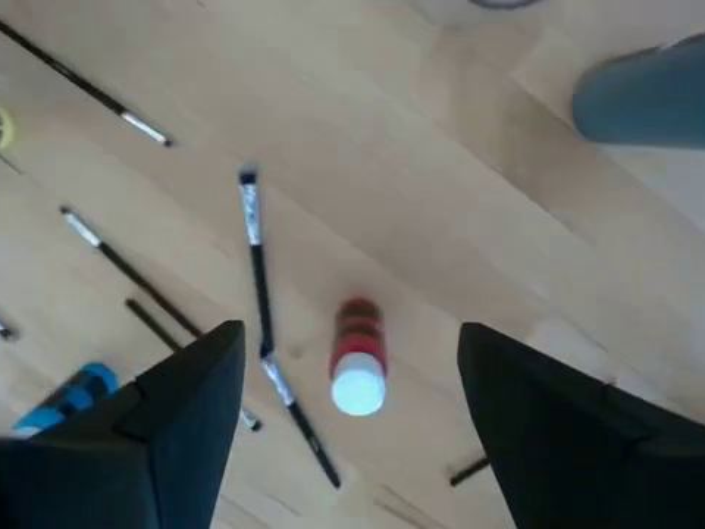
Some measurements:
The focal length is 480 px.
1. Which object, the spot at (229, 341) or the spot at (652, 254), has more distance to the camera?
spot at (652, 254)
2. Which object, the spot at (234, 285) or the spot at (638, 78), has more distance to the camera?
spot at (234, 285)
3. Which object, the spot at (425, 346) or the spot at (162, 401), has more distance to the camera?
spot at (425, 346)
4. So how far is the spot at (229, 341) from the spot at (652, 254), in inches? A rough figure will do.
13
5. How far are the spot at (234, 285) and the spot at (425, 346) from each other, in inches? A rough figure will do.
6
